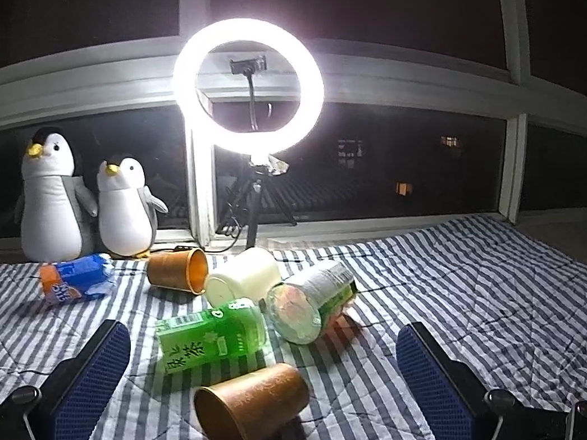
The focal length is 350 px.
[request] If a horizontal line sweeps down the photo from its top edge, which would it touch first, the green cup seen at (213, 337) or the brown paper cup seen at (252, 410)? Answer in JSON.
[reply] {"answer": "the green cup"}
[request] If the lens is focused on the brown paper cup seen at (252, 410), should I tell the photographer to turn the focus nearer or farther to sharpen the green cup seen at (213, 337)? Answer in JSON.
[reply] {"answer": "farther"}
